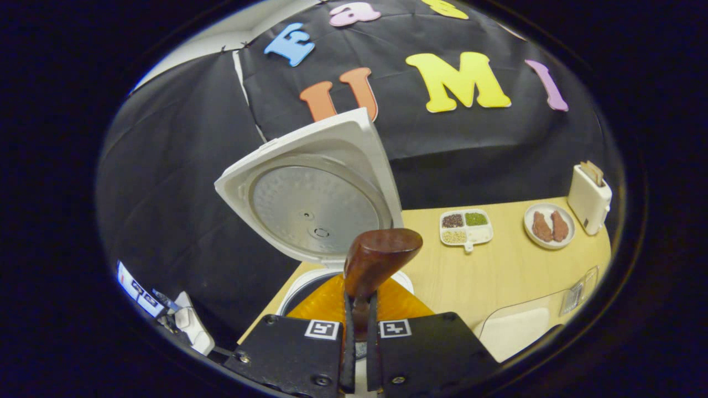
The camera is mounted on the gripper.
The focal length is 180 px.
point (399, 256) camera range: 7.1 cm
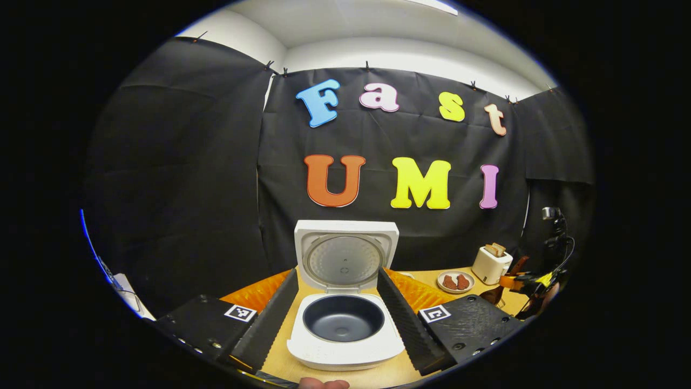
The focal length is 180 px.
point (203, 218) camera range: 54.5 cm
